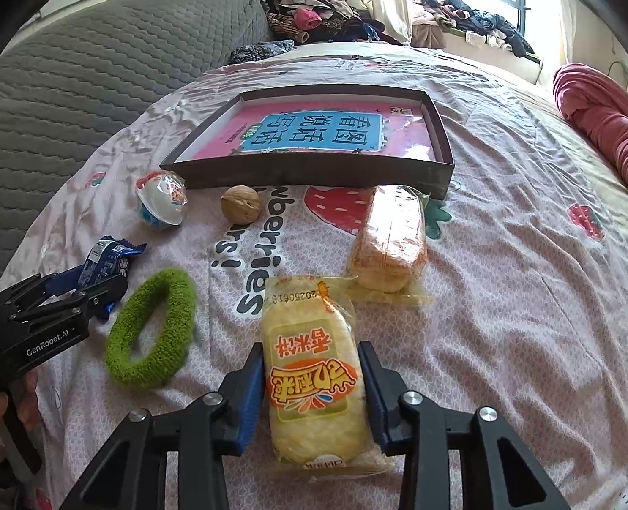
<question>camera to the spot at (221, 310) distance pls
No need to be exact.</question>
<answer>15 cm or so.</answer>
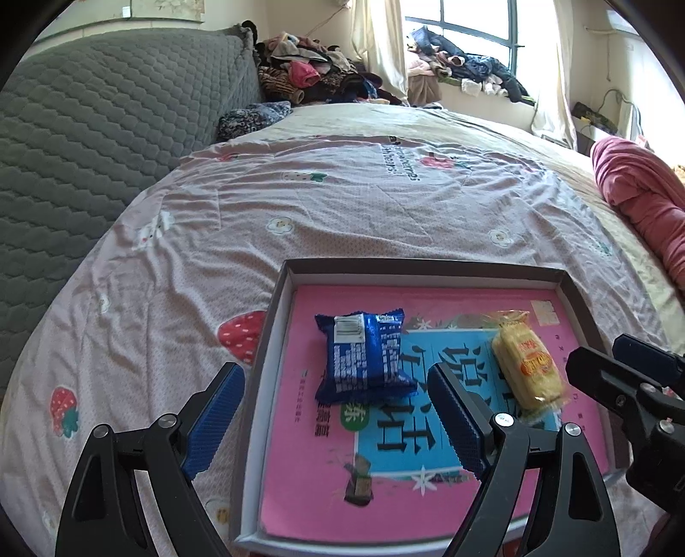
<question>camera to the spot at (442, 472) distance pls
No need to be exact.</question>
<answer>14 cm or so.</answer>
